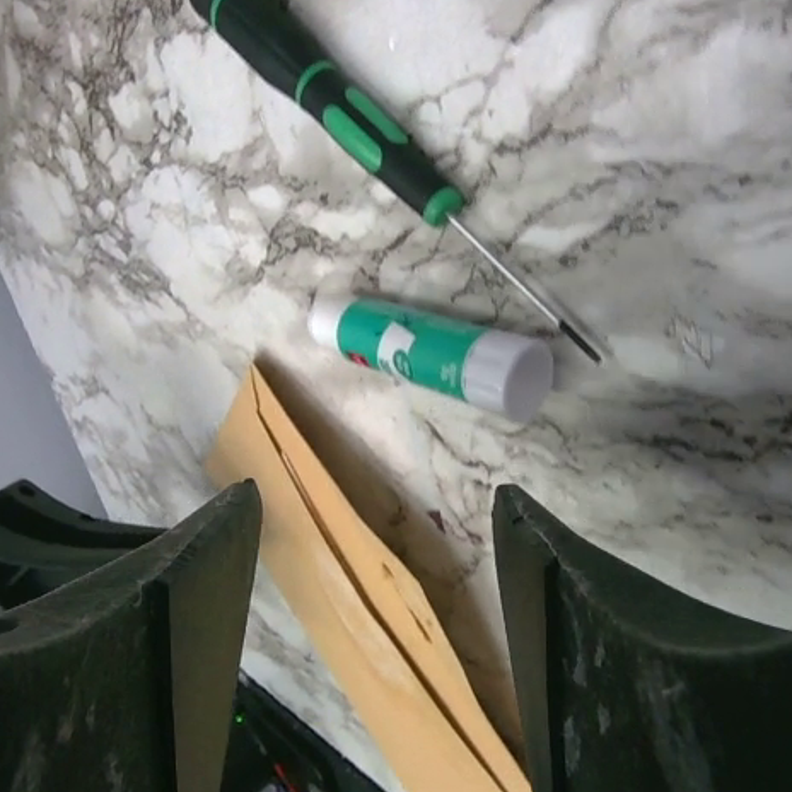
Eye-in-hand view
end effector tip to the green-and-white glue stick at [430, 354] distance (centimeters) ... 3.9
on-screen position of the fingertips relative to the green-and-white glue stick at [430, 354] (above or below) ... below
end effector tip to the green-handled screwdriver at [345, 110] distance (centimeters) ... 9.4
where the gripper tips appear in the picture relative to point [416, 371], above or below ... below
